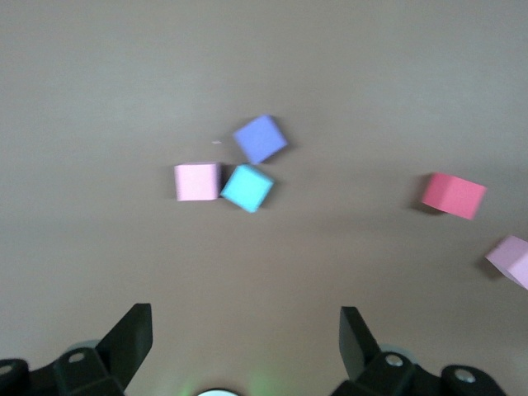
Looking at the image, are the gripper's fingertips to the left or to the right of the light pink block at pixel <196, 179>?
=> right
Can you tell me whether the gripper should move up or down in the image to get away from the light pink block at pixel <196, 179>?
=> down
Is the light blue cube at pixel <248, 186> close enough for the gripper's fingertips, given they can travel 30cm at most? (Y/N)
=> N
